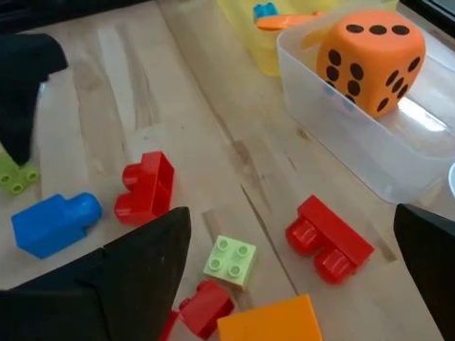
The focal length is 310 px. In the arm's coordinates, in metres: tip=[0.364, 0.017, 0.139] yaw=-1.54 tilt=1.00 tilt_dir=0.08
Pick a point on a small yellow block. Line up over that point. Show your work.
Small yellow block: pixel (282, 323)
Spot straight below the gripper: (300, 305)
Error right in the image ≈ -0.012 m
Error up in the image ≈ -0.010 m
Image right, in the arm's axes = (cos(yaw), sin(yaw)) = (cos(-1.54), sin(-1.54)) = (0.031, -1.000)
Image up, in the arm's axes = (-sin(yaw), cos(yaw)) = (1.000, 0.031)
Move = error right * image right + error up * image up = -0.012 * (0.031, -1.000) + (-0.010) * (1.000, 0.031) = (-0.010, 0.012) m
Target = tip + move = (0.364, 0.017) + (-0.010, 0.012) = (0.354, 0.029) m
Length of the move = sqrt((-0.010)^2 + 0.012^2) = 0.016 m
Lined up already (within 0.02 m)? 0.016 < 0.02, so yes
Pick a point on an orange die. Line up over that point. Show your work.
Orange die: pixel (371, 57)
Spot straight below the gripper: (300, 305)
Error right in the image ≈ 0.074 m
Error up in the image ≈ 0.195 m
Image right, in the arm's axes = (cos(yaw), sin(yaw)) = (cos(-1.54), sin(-1.54)) = (0.031, -1.000)
Image up, in the arm's axes = (-sin(yaw), cos(yaw)) = (1.000, 0.031)
Move = error right * image right + error up * image up = 0.074 * (0.031, -1.000) + 0.195 * (1.000, 0.031) = (0.197, -0.068) m
Target = tip + move = (0.364, 0.017) + (0.197, -0.068) = (0.561, -0.051) m
Length of the move = sqrt(0.197^2 + (-0.068)^2) = 0.208 m
Lined up already (within 0.02 m)? 0.208 >= 0.02, so no
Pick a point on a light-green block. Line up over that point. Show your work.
Light-green block: pixel (230, 261)
Spot straight below the gripper: (300, 305)
Error right in the image ≈ -0.051 m
Error up in the image ≈ 0.036 m
Image right, in the arm's axes = (cos(yaw), sin(yaw)) = (cos(-1.54), sin(-1.54)) = (0.031, -1.000)
Image up, in the arm's axes = (-sin(yaw), cos(yaw)) = (1.000, 0.031)
Move = error right * image right + error up * image up = -0.051 * (0.031, -1.000) + 0.036 * (1.000, 0.031) = (0.034, 0.052) m
Target = tip + move = (0.364, 0.017) + (0.034, 0.052) = (0.398, 0.069) m
Length of the move = sqrt(0.034^2 + 0.052^2) = 0.062 m
Lined up already (within 0.02 m)? 0.062 >= 0.02, so no
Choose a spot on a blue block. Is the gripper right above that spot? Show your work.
Blue block: pixel (50, 224)
Spot straight below the gripper: (300, 305)
Error right in the image ≈ -0.193 m
Error up in the image ≈ 0.061 m
Image right, in the arm's axes = (cos(yaw), sin(yaw)) = (cos(-1.54), sin(-1.54)) = (0.031, -1.000)
Image up, in the arm's axes = (-sin(yaw), cos(yaw)) = (1.000, 0.031)
Move = error right * image right + error up * image up = -0.193 * (0.031, -1.000) + 0.061 * (1.000, 0.031) = (0.055, 0.195) m
Target = tip + move = (0.364, 0.017) + (0.055, 0.195) = (0.419, 0.212) m
Length of the move = sqrt(0.055^2 + 0.195^2) = 0.203 m
Lined up (within 0.02 m)? 0.203 >= 0.02, so no
